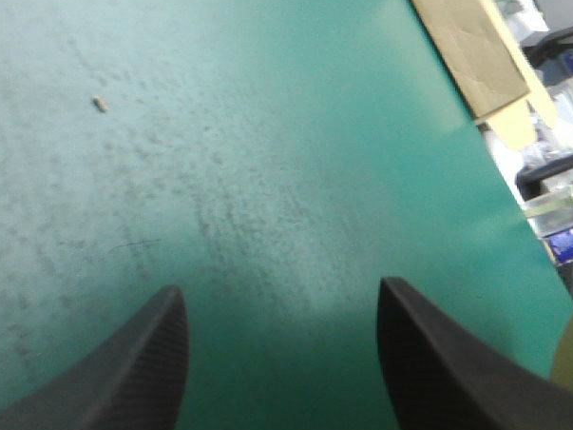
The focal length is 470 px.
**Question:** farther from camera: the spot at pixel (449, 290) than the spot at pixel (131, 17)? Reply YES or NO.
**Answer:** YES.

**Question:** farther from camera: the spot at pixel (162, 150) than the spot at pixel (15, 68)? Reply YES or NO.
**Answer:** YES.

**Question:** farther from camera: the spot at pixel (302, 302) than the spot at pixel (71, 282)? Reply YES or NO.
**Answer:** YES.

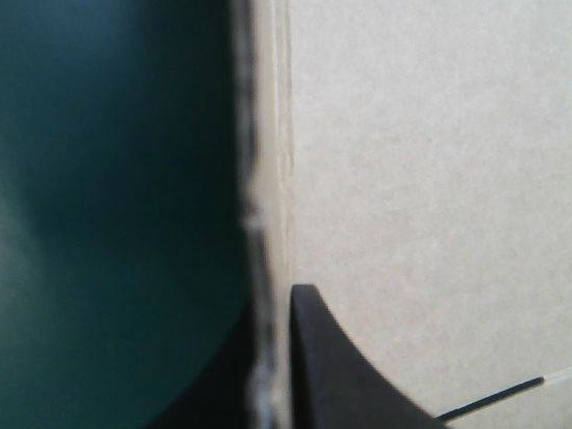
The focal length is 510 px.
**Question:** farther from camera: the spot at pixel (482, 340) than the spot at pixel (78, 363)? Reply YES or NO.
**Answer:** YES.

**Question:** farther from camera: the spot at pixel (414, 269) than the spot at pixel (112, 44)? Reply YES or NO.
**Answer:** YES.

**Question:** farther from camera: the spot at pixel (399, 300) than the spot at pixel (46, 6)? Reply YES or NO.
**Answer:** YES.

